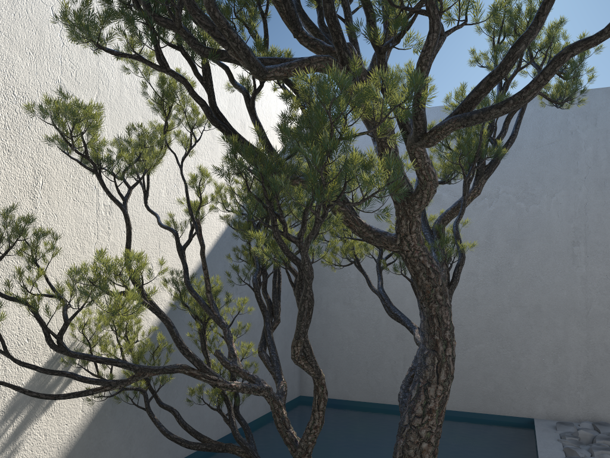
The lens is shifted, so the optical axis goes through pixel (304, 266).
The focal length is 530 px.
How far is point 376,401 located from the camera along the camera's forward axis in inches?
196

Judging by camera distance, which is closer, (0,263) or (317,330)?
(0,263)

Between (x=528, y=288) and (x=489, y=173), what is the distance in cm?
260

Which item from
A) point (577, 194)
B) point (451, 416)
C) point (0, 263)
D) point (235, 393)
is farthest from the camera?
point (451, 416)

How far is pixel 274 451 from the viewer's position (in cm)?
371

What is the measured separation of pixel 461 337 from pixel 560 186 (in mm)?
1534

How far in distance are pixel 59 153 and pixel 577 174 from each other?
392 centimetres

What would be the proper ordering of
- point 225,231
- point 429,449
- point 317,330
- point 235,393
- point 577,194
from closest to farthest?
point 429,449 < point 235,393 < point 225,231 < point 577,194 < point 317,330

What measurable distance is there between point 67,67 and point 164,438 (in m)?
2.15

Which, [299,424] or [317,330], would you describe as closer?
[299,424]

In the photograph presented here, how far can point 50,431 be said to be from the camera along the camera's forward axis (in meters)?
2.45

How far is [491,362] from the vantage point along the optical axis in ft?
15.1

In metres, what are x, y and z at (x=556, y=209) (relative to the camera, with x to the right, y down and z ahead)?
(2.11, -0.49, 4.44)

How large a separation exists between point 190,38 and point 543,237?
3.79 meters

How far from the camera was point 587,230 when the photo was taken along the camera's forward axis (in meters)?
4.34

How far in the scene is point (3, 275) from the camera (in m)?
2.23

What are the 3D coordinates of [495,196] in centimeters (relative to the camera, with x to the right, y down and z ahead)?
(167, -62, 462)

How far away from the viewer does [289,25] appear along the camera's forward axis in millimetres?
1736

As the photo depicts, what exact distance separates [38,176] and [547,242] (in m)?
3.86

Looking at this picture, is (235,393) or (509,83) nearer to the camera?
(509,83)

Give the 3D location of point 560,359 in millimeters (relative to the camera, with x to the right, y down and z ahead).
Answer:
(2136, 767, 4398)

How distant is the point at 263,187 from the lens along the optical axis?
60.2 inches

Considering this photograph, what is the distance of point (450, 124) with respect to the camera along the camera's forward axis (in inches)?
52.5
